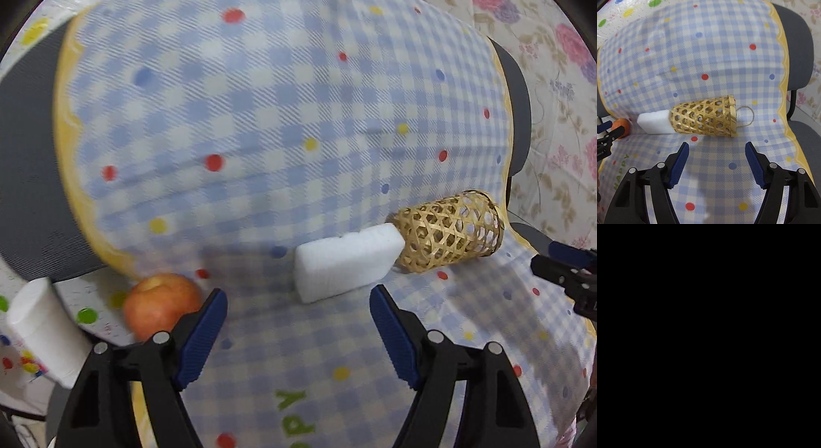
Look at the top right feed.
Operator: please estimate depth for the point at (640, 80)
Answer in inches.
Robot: about 8.5 in
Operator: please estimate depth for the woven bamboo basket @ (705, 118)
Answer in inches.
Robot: about 7.7 in
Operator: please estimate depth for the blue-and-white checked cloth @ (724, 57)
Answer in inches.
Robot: about 8.0 in
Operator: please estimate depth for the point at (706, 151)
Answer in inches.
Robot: about 8.1 in
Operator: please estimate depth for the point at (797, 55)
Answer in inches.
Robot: about 6.7 in
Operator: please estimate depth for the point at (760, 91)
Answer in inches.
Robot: about 9.3 in
